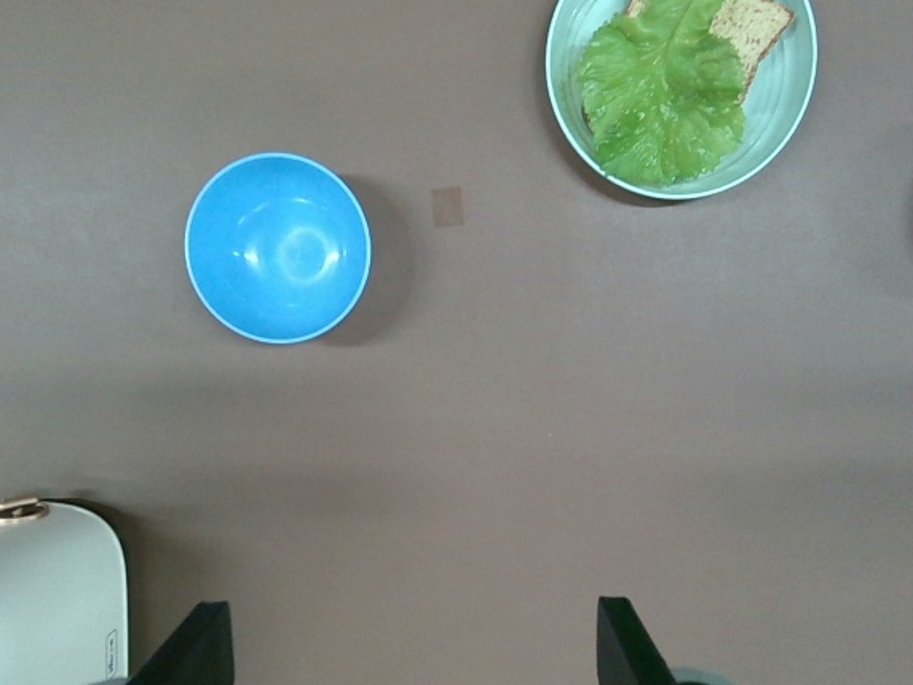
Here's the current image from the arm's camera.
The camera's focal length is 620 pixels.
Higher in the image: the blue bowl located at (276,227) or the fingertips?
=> The blue bowl located at (276,227)
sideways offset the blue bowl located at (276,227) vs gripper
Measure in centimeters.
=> 12.9 left
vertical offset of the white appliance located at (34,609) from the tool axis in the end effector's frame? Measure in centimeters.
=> 11.7 down
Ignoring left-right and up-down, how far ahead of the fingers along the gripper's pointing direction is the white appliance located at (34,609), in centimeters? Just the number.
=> 24.2
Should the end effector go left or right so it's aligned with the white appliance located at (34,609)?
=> left
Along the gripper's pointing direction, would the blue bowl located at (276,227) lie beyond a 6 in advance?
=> Yes
